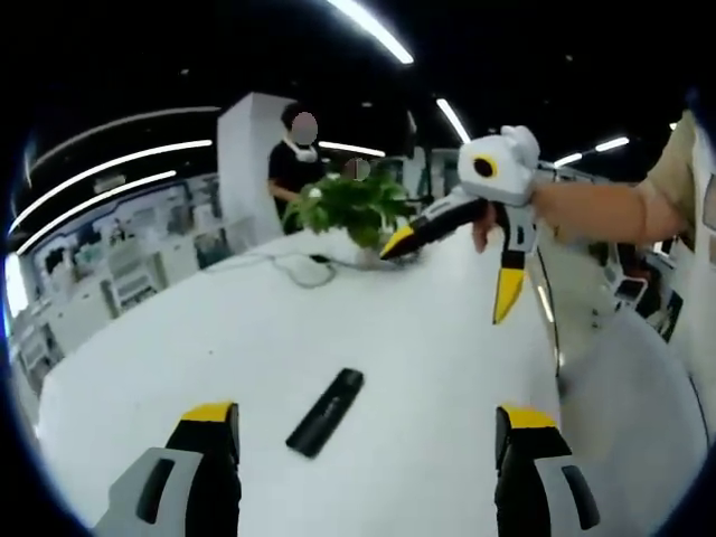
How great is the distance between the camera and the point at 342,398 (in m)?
0.29

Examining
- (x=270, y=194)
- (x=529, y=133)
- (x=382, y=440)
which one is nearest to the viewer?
(x=529, y=133)

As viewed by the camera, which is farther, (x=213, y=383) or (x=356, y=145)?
(x=356, y=145)

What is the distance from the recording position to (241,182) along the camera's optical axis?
8.071 ft

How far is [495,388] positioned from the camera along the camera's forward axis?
0.955ft

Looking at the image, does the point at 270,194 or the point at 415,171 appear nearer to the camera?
the point at 270,194

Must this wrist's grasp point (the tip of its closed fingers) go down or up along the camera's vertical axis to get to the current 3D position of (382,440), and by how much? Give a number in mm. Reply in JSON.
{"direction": "down", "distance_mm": 133}

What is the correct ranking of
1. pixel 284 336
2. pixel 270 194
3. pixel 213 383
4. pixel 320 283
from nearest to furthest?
pixel 213 383
pixel 284 336
pixel 320 283
pixel 270 194

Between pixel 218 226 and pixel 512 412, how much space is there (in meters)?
3.15

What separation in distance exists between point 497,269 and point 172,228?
3536mm

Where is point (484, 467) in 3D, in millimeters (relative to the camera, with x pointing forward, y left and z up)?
(187, -131, -204)

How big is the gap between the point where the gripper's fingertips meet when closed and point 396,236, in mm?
180

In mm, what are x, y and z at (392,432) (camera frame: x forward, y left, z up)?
(252, -28, -178)

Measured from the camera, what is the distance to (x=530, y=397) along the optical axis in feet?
0.85

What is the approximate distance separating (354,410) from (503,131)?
38.7 cm

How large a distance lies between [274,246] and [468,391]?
103.4 centimetres

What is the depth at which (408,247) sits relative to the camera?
0.26 metres

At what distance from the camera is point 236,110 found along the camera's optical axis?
2.03m

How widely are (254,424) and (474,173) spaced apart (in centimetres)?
40.7

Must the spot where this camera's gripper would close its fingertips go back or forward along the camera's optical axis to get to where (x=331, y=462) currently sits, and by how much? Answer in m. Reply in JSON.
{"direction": "forward", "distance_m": 0.091}

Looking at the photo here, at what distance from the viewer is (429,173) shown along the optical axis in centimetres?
179.1

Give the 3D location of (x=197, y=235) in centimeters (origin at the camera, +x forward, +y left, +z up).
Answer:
(217.3, 200.2, 60.9)

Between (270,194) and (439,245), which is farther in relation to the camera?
(270,194)

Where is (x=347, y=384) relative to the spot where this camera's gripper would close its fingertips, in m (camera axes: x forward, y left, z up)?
(0.189, 0.029, -0.085)

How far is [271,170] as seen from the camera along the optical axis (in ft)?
4.38

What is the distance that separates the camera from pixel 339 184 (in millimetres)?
655

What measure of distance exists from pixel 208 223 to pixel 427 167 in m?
2.88
